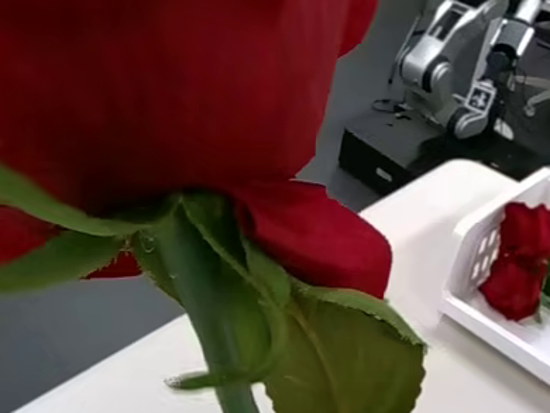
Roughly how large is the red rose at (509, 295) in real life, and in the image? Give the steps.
Real size ≈ 7.2 cm
Opposite edges: (505, 317), (517, 260)
Size in the image = √((517 - 505)² + (317 - 260)²) = 58 px
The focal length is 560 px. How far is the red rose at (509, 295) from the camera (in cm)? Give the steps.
Depth = focal length × real size / size in the image = 560 × 7.2 / 58 = 69.5 cm
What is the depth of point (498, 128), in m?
2.80
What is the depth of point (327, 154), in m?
2.60
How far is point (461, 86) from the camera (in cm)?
213.0
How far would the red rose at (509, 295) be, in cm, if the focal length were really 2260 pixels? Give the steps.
Depth = focal length × real size / size in the image = 2260 × 7.2 / 58 = 280.6 cm
